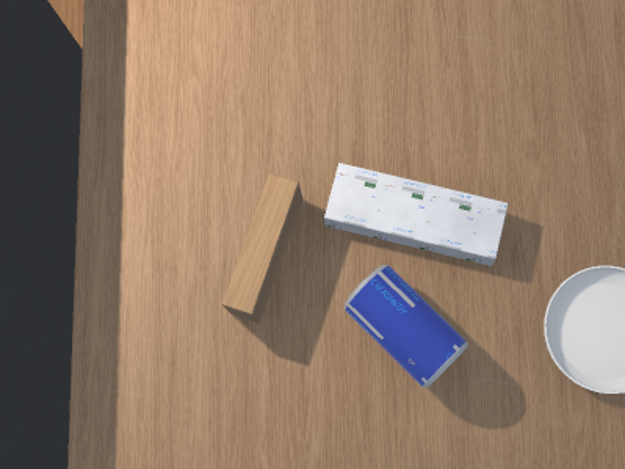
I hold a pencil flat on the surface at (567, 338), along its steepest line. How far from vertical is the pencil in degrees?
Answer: About 90 degrees
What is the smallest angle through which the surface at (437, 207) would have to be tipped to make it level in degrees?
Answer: About 0 degrees
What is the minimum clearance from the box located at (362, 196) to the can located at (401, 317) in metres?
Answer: About 0.034 metres
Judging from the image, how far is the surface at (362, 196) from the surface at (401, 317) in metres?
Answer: About 0.145 metres
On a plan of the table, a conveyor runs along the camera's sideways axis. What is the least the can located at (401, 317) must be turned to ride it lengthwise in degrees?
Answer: About 46 degrees
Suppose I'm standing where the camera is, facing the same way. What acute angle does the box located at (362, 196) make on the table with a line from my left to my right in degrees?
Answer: About 15 degrees
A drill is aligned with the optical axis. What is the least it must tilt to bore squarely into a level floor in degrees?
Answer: About 15 degrees
